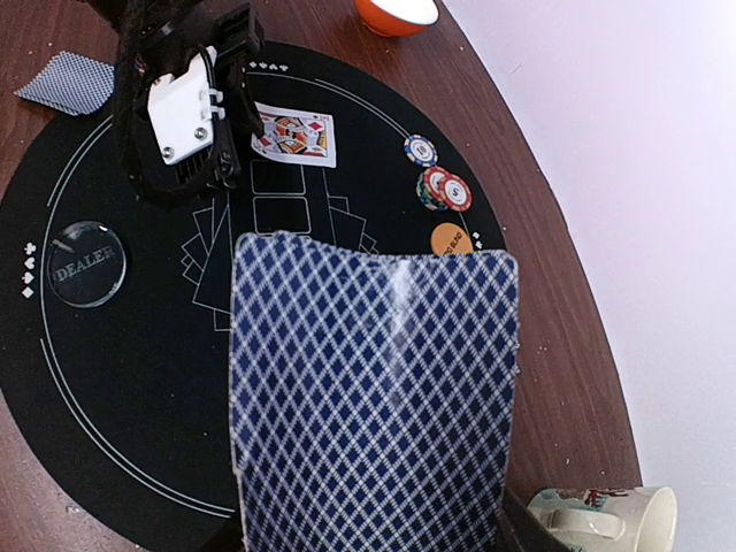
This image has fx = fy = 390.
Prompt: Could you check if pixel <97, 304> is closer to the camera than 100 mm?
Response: No.

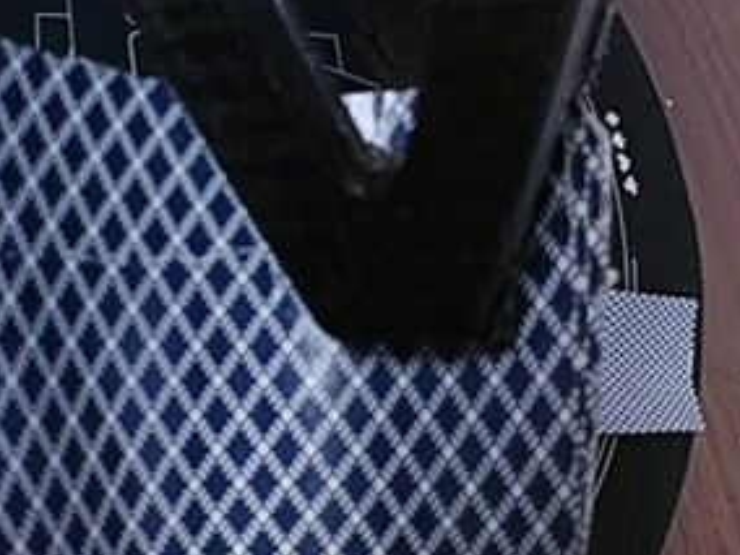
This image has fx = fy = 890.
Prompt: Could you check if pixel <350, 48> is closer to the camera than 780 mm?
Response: Yes.

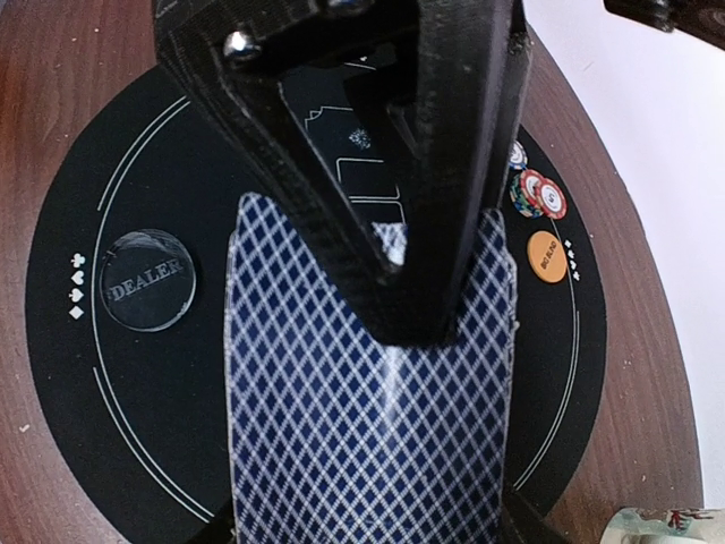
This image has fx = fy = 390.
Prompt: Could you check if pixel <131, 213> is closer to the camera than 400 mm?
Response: Yes.

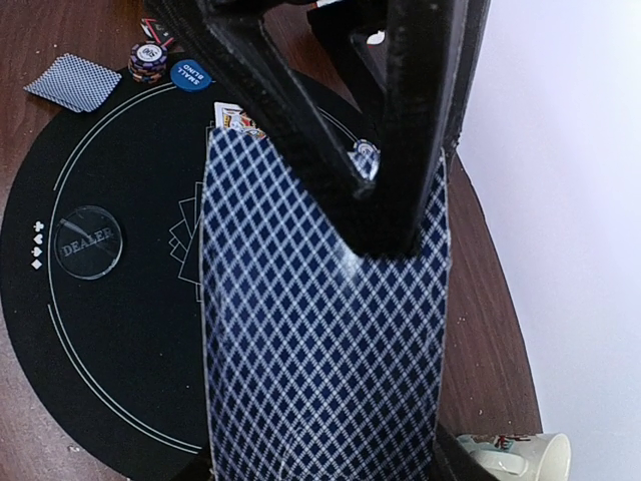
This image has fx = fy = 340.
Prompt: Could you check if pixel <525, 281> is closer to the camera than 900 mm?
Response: Yes.

